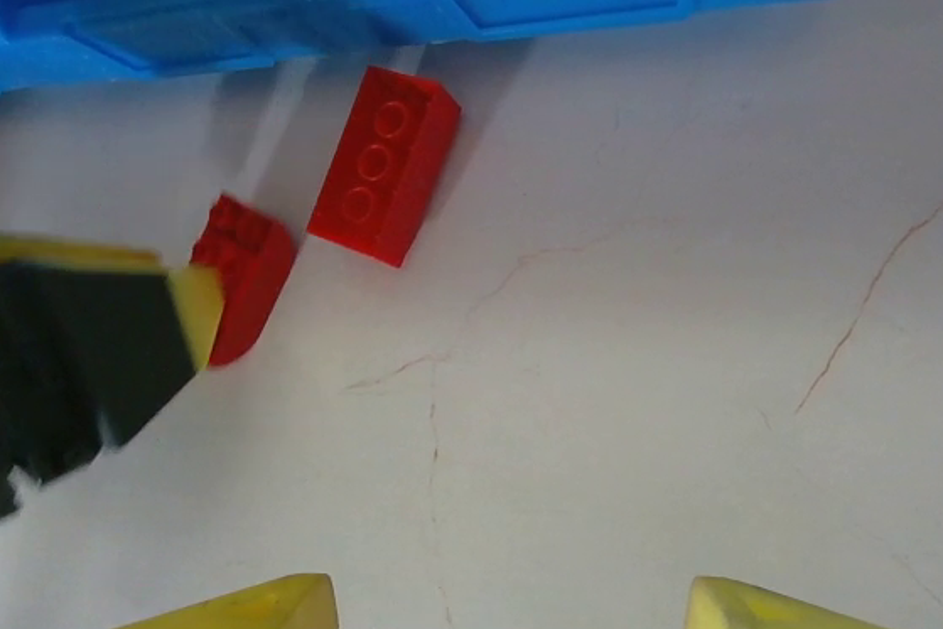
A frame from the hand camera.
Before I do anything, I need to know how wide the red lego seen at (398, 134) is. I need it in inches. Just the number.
1.4
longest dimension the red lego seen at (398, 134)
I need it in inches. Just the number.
2.5
